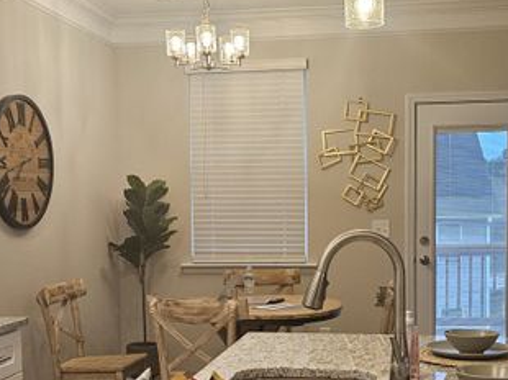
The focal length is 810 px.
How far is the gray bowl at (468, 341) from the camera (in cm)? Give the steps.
Edges: (445, 336), (498, 336)
Actual span ≈ 15.7 cm
Span in the image = 498 - 445 = 53 px
Depth = focal length * actual span / span in the image = 810 * 15.7 / 53 = 239.9 cm
